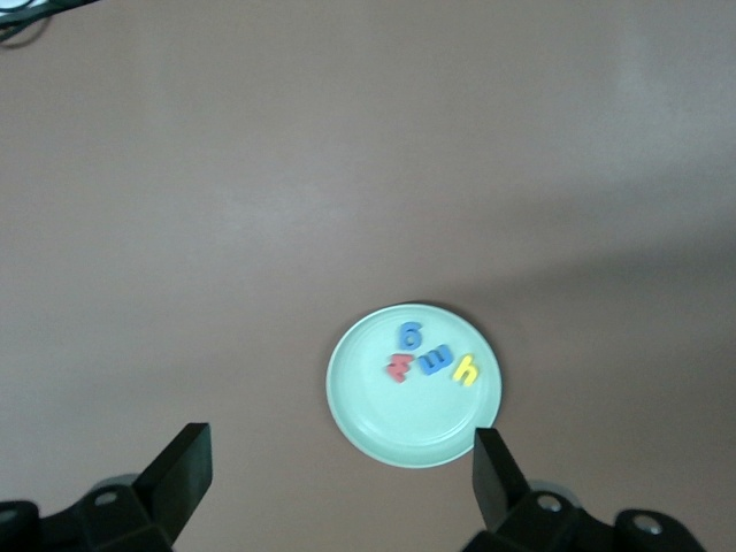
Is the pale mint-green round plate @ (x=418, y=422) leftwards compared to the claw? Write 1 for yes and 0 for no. 0
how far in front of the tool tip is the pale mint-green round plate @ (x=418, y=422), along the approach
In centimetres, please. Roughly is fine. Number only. 37
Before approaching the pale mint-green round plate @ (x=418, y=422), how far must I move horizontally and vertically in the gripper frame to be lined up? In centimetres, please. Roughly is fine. right 7 / down 14
